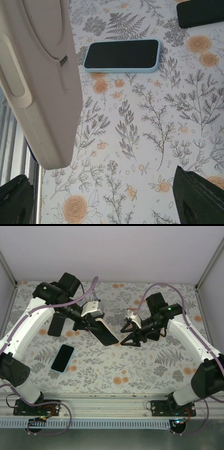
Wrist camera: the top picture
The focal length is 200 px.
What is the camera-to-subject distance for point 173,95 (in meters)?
0.347

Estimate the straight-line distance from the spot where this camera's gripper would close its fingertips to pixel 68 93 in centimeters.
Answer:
5.2

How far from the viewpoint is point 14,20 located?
6.0 cm

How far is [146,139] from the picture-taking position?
12.80 inches

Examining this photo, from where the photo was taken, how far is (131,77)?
1.267 feet

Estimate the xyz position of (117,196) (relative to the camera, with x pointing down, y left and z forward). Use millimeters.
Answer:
(126, -8, 298)

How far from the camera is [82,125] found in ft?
1.206

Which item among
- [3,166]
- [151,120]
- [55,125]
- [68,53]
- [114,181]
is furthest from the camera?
[3,166]

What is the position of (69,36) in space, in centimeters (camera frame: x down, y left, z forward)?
(-4.6, 2.6, 12.0)

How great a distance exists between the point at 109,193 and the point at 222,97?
0.765 feet

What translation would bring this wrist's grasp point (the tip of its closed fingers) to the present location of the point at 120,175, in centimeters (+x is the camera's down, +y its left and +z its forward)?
(6.4, -1.5, 21.5)

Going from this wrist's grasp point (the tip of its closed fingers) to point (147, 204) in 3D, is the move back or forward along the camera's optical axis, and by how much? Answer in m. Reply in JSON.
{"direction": "forward", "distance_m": 0.188}

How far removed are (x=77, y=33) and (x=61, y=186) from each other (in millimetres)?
352

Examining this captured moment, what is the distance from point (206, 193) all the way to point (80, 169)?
28.0cm

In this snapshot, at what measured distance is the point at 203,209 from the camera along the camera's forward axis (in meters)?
0.076

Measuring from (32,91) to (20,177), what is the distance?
0.133 feet

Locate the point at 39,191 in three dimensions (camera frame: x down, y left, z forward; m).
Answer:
(0.134, 0.123, 0.332)

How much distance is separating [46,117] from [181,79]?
321mm

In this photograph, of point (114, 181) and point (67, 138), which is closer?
point (67, 138)

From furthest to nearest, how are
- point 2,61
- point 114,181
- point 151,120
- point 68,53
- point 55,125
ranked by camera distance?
point 151,120 → point 114,181 → point 68,53 → point 55,125 → point 2,61

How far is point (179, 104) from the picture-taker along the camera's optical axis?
1.106 ft

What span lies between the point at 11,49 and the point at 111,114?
0.303 meters

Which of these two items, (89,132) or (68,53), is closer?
(68,53)

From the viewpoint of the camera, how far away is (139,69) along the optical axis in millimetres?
377

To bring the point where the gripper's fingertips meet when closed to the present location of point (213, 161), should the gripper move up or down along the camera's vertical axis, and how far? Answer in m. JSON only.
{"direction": "down", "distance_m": 0.035}

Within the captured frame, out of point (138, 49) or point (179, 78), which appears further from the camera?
point (138, 49)

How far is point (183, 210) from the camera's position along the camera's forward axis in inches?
3.62
